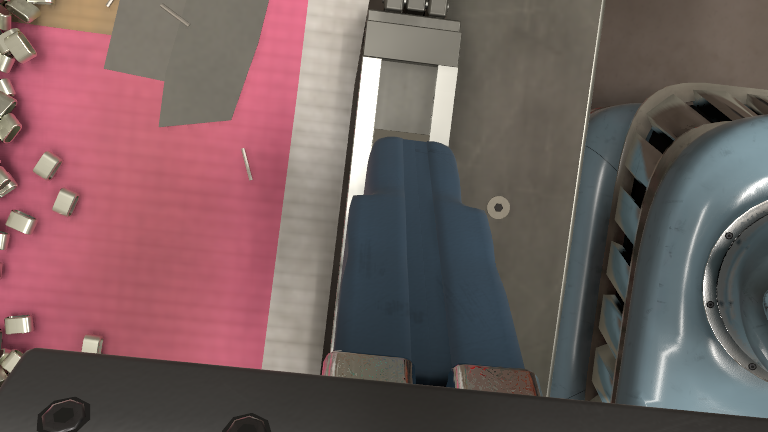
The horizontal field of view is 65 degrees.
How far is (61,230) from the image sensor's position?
174mm

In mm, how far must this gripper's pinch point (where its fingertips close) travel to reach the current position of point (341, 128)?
34

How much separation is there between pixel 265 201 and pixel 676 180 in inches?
17.06

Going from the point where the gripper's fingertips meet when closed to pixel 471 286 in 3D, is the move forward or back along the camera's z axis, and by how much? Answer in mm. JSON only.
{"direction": "back", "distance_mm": 54}

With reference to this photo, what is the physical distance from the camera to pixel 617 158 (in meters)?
0.779

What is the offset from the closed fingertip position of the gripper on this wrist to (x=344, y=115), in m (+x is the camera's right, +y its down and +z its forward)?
(-0.017, -0.022, 0.022)

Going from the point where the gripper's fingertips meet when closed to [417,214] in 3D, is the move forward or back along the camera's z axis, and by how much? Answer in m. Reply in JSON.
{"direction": "back", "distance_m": 0.036}

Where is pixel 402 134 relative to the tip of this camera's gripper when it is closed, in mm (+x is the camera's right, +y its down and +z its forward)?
(0, -16, 17)

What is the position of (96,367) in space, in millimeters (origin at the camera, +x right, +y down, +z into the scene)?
(-31, 16, 64)

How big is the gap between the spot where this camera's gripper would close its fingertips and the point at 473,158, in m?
0.038

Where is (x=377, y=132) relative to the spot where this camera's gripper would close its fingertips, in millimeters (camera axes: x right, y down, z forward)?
(-7, -16, 16)

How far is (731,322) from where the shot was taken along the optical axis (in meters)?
0.451

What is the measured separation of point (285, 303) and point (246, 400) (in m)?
0.118

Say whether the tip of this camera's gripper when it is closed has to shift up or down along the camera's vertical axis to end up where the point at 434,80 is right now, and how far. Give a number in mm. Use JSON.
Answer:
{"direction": "up", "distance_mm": 32}

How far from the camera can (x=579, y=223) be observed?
795mm

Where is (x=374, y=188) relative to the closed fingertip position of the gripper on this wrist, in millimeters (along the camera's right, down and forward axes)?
(-8, 1, -28)

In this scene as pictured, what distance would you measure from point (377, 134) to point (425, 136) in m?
0.014

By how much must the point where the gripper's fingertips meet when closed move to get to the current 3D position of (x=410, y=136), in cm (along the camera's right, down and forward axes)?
(0.2, -1.5, 1.7)

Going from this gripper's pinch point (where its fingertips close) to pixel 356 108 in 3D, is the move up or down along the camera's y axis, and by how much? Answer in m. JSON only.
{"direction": "up", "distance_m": 0.025}

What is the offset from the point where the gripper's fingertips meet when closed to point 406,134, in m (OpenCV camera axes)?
(0.001, -0.016, 0.017)
